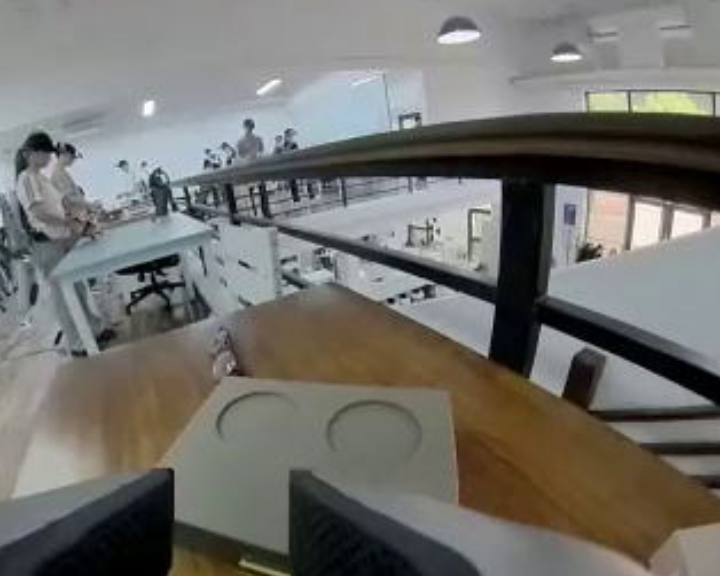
Camera-to-box at column 315, row 450 range?
0.9 feet
Is the distance from the camera to the spot at pixel column 441, row 462 smaller than the distance from the camera to the spot at pixel column 363, row 209?
yes
Is the camera closer to the spot at pixel column 79, row 253 than to the spot at pixel column 67, row 402?
no
